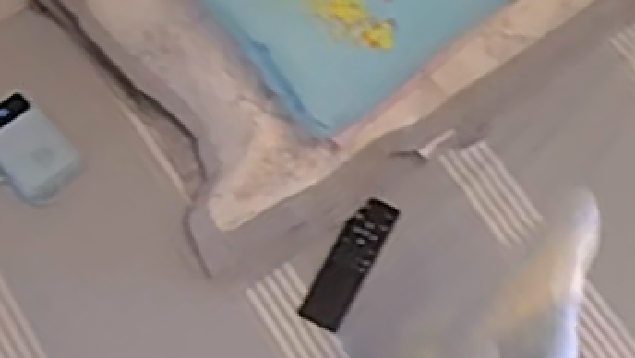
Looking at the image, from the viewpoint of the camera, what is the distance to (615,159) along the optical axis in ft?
3.46

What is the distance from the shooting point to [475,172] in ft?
3.43

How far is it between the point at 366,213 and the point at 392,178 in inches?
1.72

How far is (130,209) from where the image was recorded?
3.319 ft

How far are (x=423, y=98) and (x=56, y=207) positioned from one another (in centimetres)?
36.1

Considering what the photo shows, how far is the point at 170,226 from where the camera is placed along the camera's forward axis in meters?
1.01

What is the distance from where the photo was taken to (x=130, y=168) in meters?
1.02

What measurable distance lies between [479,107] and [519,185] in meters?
0.09

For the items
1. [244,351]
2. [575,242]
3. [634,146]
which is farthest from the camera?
[634,146]

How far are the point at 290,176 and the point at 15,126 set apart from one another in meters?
0.28

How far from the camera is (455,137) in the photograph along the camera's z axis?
1042 mm

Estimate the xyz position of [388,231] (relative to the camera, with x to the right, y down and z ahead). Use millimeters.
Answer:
(67, 50, 1007)

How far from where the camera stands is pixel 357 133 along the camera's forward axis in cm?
93.8

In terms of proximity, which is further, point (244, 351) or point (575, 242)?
point (244, 351)

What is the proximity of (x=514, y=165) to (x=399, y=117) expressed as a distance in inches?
6.19

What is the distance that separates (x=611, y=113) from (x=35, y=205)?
0.57m

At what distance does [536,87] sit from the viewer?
106.6 centimetres

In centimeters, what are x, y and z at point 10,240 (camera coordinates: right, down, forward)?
(-29.0, 5.8, 100.0)

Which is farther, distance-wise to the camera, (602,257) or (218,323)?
(602,257)

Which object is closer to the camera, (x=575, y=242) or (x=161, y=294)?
(x=575, y=242)

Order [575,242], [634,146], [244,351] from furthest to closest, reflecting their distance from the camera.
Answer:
[634,146], [244,351], [575,242]

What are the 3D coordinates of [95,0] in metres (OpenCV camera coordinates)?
(-0.203, -0.163, 0.980)

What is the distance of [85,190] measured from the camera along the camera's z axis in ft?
3.33
